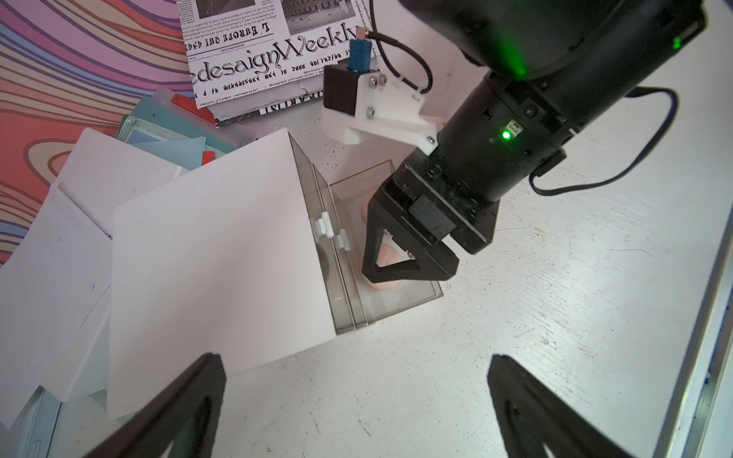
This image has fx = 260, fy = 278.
Are the gripper fingertips closer than 300 mm to the pulled-out drawer located at 433,293? (yes/no)
Yes.
